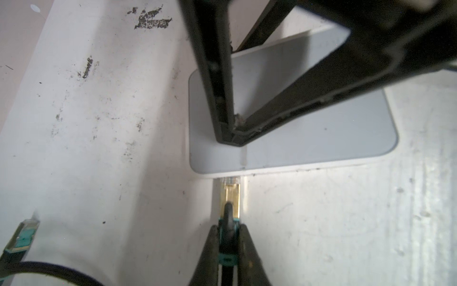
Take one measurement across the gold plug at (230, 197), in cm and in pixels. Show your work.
Physical span ≈ 1.1 cm
Edges: (220, 197), (239, 197)
Apparent span = 239 − 220 = 19 px
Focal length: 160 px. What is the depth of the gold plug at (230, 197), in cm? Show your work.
Depth = focal length × physical span ÷ apparent span = 160 × 1.1 ÷ 19 = 9.3 cm
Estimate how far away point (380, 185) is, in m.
0.081
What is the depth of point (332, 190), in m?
0.087
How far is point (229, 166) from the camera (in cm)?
10.4
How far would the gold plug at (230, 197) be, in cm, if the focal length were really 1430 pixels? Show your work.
Depth = focal length × physical span ÷ apparent span = 1430 × 1.1 ÷ 19 = 82.8 cm
